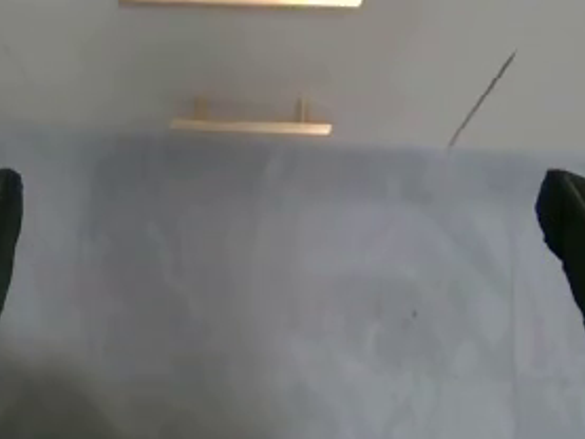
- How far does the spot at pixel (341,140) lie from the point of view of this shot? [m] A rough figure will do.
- Looks like 0.82 m.
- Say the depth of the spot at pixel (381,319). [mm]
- About 832 mm.
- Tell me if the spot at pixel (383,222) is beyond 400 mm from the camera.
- Yes
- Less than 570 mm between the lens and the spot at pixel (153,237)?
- No
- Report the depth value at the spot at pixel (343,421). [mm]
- Roughly 815 mm.
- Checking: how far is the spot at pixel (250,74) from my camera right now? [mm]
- It's roughly 636 mm from the lens.
